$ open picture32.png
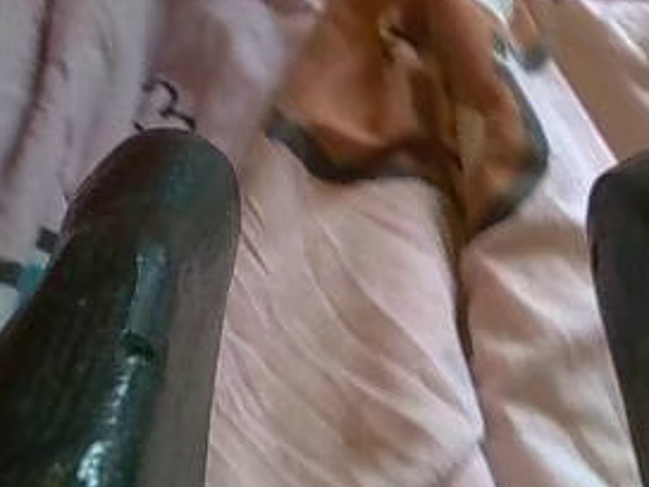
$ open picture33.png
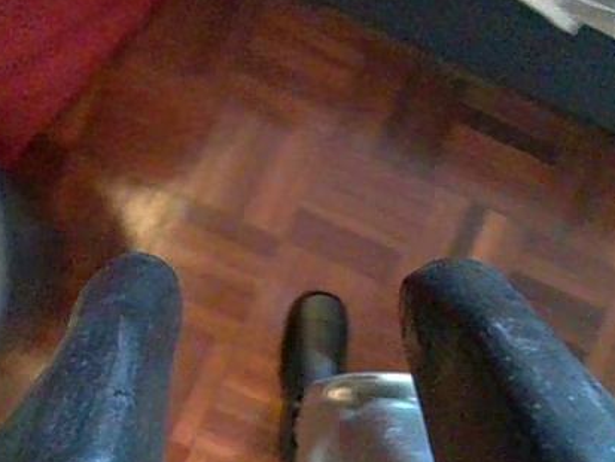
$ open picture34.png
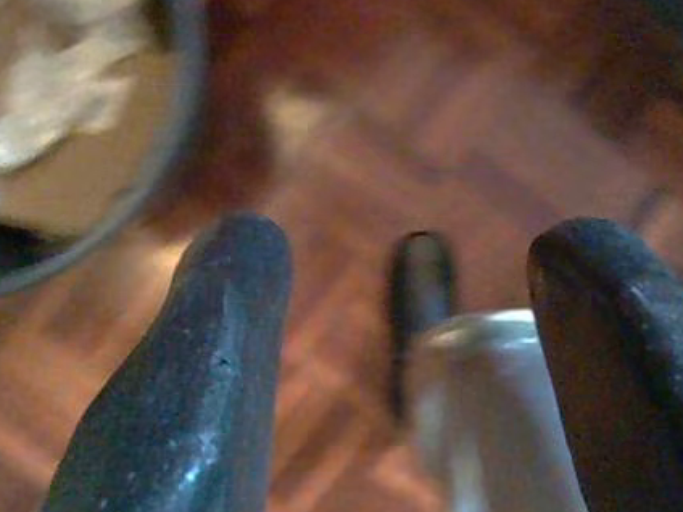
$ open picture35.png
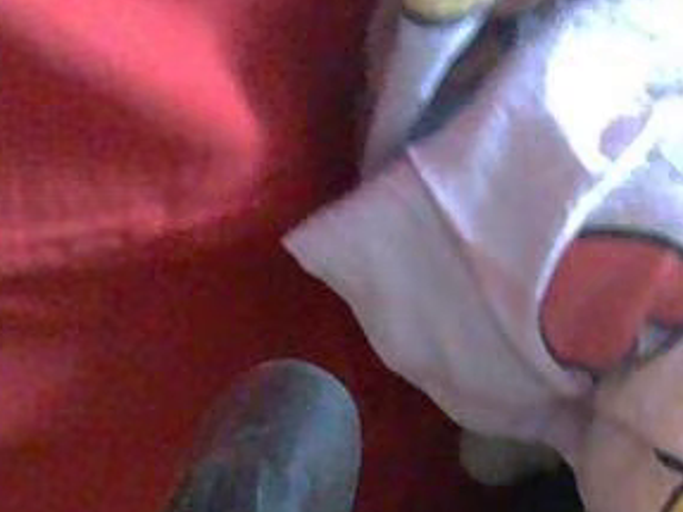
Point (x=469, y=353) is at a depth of 0.317 m.
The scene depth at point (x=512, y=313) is 0.305 m.
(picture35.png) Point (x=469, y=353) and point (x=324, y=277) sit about 0.054 m from each other.
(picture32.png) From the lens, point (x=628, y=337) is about 0.096 m away.
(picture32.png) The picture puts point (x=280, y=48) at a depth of 0.429 m.
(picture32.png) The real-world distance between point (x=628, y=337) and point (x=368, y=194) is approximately 0.256 m.
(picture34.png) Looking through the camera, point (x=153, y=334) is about 0.069 m away.
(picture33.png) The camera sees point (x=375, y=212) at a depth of 0.685 m.
